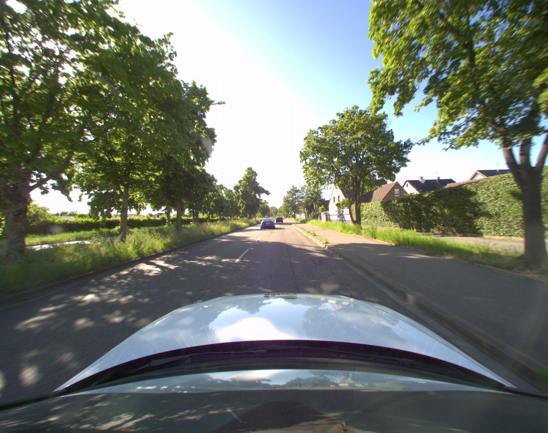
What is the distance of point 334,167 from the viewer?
1509 cm

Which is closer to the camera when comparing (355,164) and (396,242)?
(396,242)

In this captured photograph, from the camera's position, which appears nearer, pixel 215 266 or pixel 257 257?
pixel 215 266

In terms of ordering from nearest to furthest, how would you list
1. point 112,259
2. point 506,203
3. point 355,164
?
point 112,259
point 506,203
point 355,164

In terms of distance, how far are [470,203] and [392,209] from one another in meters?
6.23

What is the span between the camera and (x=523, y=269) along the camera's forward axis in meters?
4.17

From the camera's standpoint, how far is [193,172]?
546 inches

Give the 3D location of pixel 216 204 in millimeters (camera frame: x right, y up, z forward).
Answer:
(-18949, 3375, 63000)

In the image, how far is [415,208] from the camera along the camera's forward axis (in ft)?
42.8

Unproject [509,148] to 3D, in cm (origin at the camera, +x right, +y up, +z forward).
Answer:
(504, 144, 446)

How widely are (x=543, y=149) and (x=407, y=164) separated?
8.40 m

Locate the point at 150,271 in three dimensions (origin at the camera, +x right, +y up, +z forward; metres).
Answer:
(-3.89, -1.69, 6.28)

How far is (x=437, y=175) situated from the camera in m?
42.3

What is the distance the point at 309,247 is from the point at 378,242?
3.15 meters

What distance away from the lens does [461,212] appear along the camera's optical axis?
9.51 meters

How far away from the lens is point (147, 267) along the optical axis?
663cm

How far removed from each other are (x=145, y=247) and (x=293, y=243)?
23.3 feet

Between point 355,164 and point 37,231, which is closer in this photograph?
point 355,164

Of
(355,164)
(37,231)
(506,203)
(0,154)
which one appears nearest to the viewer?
(506,203)

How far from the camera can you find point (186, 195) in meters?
14.1

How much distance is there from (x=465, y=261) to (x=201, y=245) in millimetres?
11475

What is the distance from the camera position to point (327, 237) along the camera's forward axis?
42.1 feet

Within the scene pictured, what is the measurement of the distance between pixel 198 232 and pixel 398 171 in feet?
48.2
